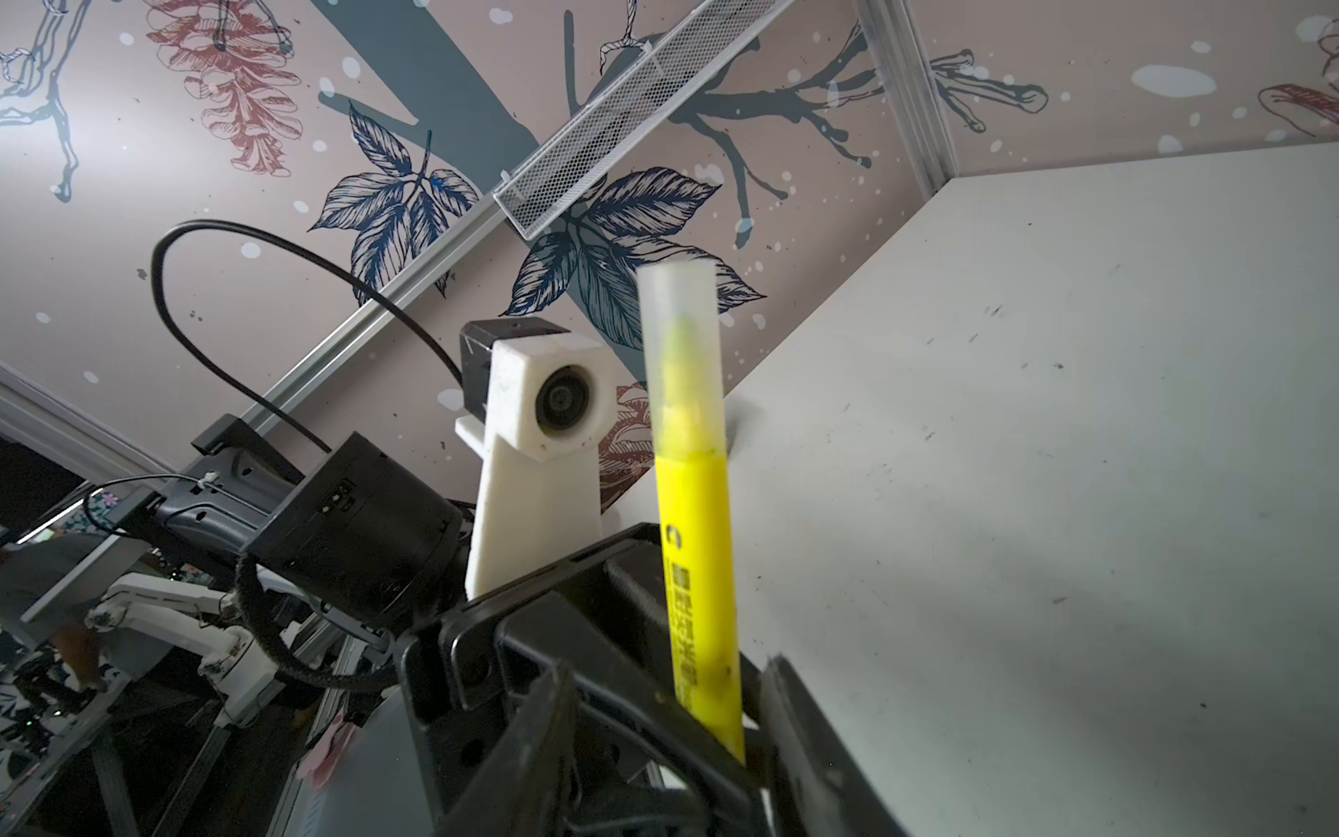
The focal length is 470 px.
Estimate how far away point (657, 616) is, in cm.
13.6
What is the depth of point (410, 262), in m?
0.527
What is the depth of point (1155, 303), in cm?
37.0
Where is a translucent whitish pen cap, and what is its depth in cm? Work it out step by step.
Position in the image: (676, 286)
Edges: (645, 362), (719, 357)
Apparent span = √((719 - 645)² + (362 - 357)²) = 74 px
Actual span ≈ 1.4 cm
Distance from the camera = focal length × actual span / apparent span = 470 × 1.4 / 74 = 8.9 cm
